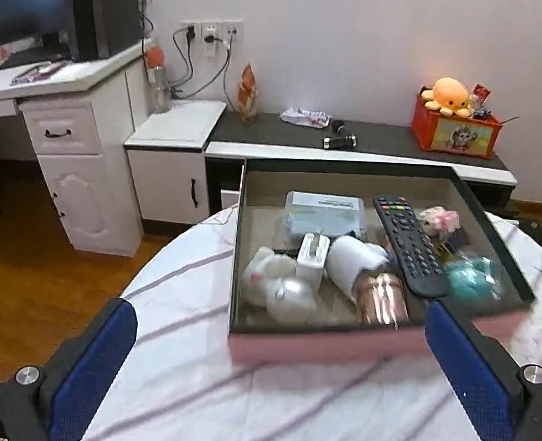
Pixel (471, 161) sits 1184 millimeters from the camera.
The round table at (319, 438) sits 224 millimeters from the camera.
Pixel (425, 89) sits 1237 millimeters from the camera.
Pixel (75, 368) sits 73 millimeters from the camera.
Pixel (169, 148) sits 1135 millimeters from the camera.
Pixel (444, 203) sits 435 millimeters from the camera.
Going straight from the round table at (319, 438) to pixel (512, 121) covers 1655 millimeters.
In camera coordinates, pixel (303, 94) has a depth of 1358 millimeters.
